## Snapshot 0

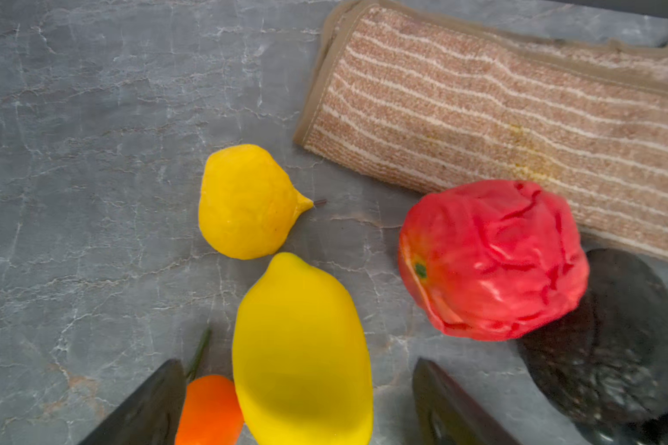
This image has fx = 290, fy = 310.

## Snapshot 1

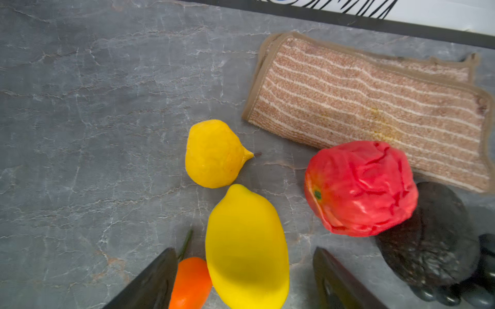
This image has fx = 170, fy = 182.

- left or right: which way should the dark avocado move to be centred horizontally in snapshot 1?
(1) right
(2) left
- (2)
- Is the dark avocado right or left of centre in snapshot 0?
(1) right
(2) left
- (1)
